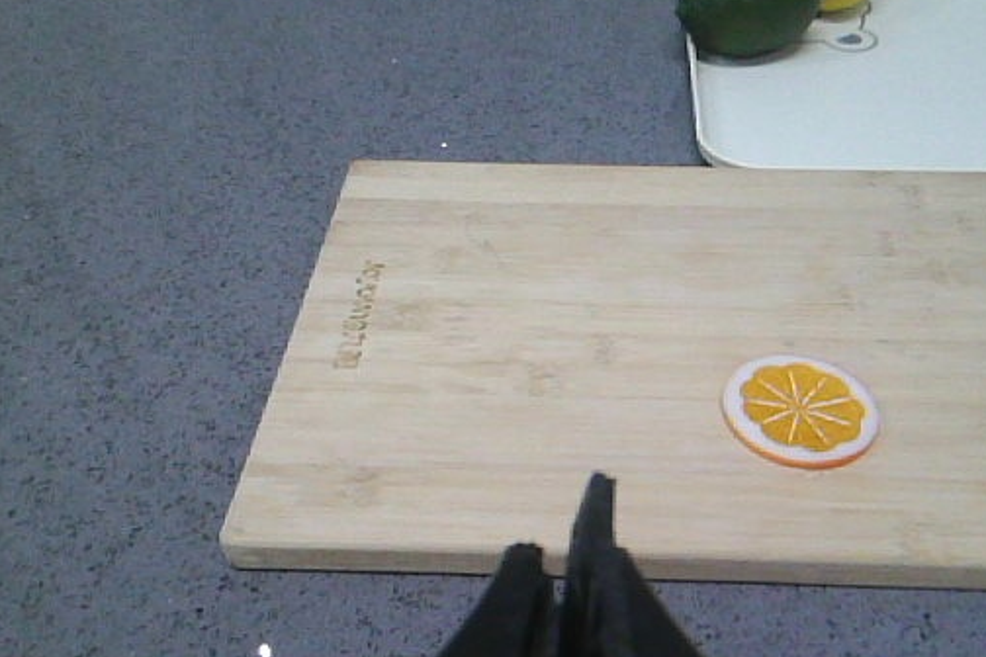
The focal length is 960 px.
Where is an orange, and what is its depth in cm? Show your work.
Pixel: (795, 409)
Edges: (722, 398), (878, 424)
Size in the image = √((878 − 722)² + (424 − 398)²) = 158 px
Real size ≈ 5.8 cm
Depth = focal length × real size ÷ size in the image = 960 × 5.8 ÷ 158 = 35.2 cm
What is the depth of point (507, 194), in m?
0.470
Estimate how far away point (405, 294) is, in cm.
41.6
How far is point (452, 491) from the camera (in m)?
0.339
